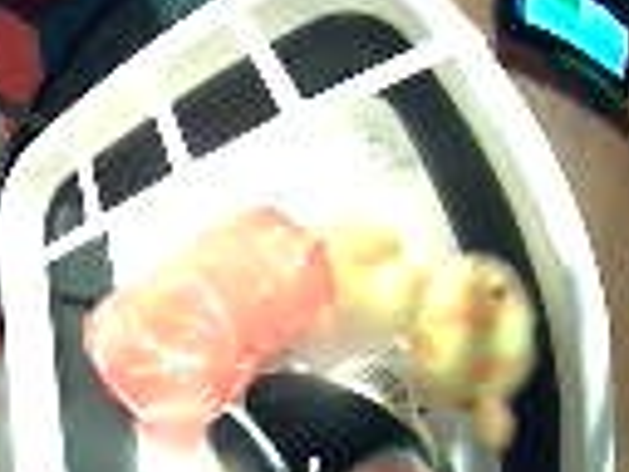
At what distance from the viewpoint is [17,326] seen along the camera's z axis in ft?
0.62

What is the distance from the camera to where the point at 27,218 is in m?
0.22

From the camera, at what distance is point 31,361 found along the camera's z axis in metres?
0.19

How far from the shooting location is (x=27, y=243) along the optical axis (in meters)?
0.21
